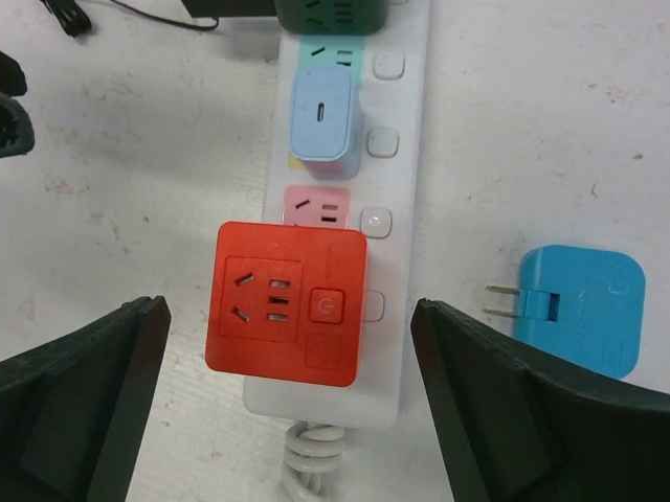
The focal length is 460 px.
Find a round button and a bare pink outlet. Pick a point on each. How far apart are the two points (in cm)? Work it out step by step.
Round button: at (324, 305), depth ≈ 16.9 cm
Bare pink outlet: at (317, 205), depth ≈ 23.5 cm
Offset across the image ≈ 4.4 cm
Depth offset = 23.5 - 16.9 = 6.6 cm
Total distance = √(offset across the image² + depth offset²) = √(4.4² + 6.6²) = 7.9 cm
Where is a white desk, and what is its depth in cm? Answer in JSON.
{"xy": [590, 127], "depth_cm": 24.9}
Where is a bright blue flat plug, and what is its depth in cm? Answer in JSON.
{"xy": [583, 307], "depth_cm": 22.6}
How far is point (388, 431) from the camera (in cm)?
24.9
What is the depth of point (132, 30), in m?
0.292
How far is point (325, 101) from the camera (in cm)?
19.4
